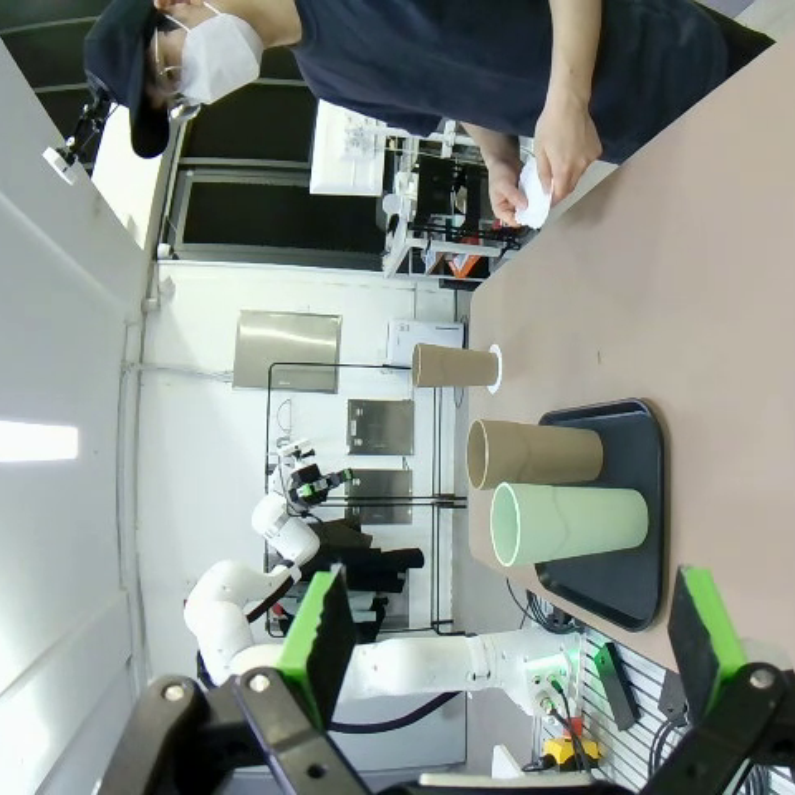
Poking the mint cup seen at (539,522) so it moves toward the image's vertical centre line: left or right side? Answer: right
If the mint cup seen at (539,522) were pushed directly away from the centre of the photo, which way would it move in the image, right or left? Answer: right
